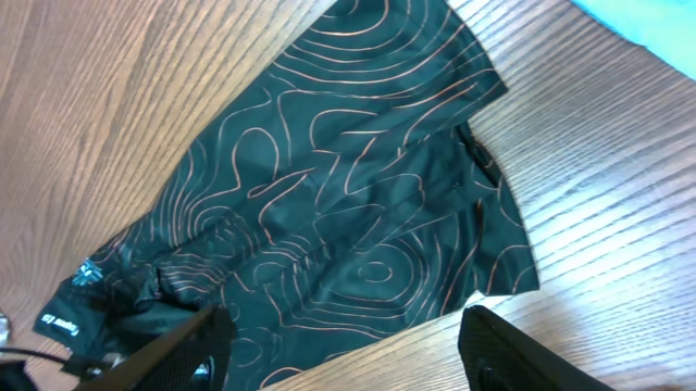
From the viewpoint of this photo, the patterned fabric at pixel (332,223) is 29.2 centimetres away.
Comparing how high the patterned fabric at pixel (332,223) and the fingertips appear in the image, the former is higher.
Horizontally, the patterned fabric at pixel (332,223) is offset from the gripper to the left.
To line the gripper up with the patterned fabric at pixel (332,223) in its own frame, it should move 1.2 centimetres to the left and 7.2 centimetres down.
